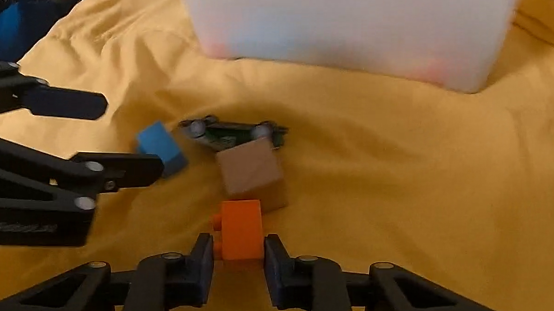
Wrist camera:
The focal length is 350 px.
(1) how wide the orange brick located at (240,228) is in centimeters?
Solution: Around 1.7 cm across.
(2) which is nearer, the orange brick located at (240,228) or the wooden cube located at (251,170)
Solution: The orange brick.
